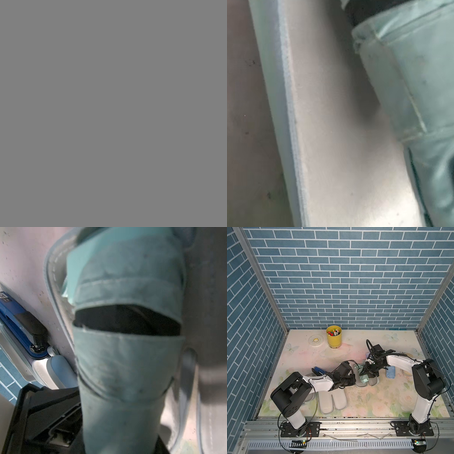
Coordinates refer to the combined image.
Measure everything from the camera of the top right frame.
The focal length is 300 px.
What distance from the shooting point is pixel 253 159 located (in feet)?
0.345

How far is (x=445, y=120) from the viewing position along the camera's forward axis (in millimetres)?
80

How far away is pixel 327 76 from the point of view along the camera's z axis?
0.109 m

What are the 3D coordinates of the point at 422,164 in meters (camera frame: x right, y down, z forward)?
(0.021, 0.012, 0.086)

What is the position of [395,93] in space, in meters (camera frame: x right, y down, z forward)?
(0.015, -0.006, 0.084)

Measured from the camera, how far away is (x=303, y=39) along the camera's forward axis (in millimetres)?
102

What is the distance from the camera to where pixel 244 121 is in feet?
0.331

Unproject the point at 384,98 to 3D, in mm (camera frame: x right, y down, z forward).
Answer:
(12, -4, 87)

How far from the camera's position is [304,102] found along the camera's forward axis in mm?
105

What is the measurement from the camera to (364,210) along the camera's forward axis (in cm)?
12.7

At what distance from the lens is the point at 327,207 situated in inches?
4.62

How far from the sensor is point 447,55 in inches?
3.07

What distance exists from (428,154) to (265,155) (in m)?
0.056

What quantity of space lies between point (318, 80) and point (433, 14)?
0.046 meters
